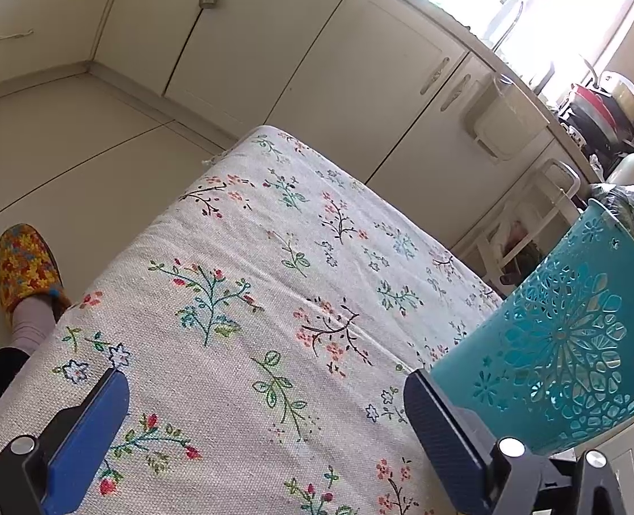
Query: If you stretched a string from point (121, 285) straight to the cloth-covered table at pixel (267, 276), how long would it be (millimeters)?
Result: Approximately 82 mm.
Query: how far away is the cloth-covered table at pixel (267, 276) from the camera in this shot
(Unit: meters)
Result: Approximately 0.192 m.
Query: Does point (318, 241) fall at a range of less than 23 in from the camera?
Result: Yes.
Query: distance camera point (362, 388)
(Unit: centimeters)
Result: Approximately 18.0 cm.
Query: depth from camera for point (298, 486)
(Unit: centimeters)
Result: Approximately 12.0 cm.
